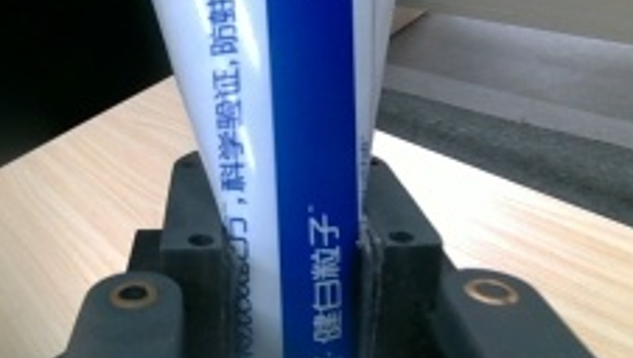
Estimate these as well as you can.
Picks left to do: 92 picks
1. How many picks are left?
There are 92 picks left to do.
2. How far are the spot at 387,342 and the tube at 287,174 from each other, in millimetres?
26
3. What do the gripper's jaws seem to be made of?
Black plastic
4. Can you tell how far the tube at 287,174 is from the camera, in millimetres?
81
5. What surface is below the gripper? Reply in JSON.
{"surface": "light wood-look tabletop"}
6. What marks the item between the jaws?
It has a wide blue stripe and Chinese characters printed in blue and white.
